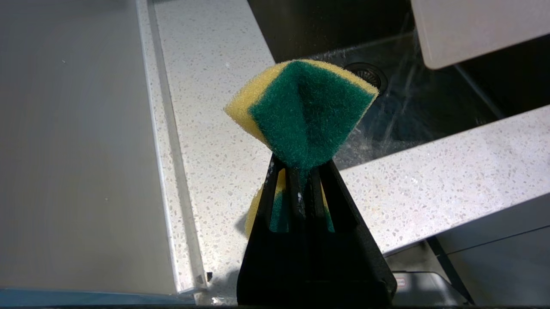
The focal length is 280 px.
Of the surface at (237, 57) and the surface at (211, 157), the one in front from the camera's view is the surface at (211, 157).
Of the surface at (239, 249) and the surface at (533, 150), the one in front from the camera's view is the surface at (239, 249).
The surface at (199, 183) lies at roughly 32 centimeters from the camera.
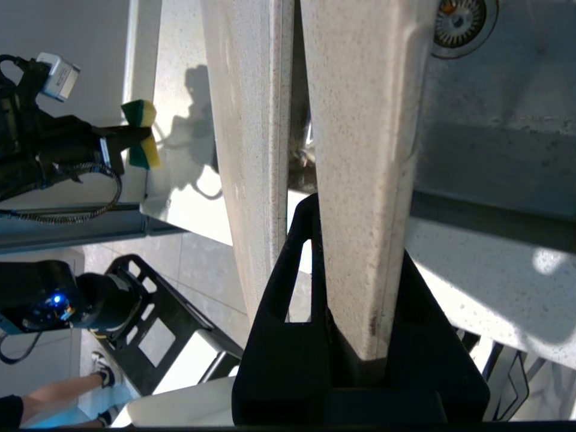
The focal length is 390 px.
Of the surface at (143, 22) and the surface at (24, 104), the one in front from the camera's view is the surface at (24, 104).
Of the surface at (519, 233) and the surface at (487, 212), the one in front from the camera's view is the surface at (519, 233).
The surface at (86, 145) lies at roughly 45 centimeters from the camera.
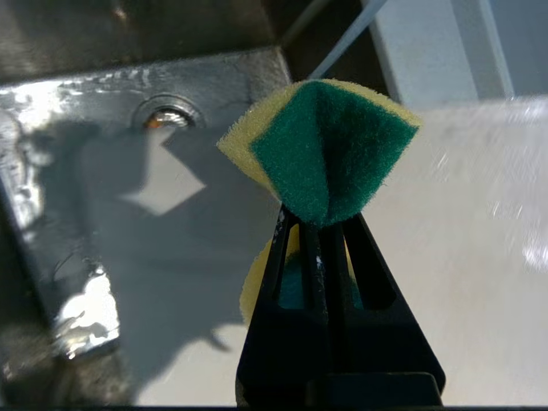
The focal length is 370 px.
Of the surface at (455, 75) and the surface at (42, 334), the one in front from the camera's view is the surface at (42, 334).
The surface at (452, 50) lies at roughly 55 centimeters from the camera.
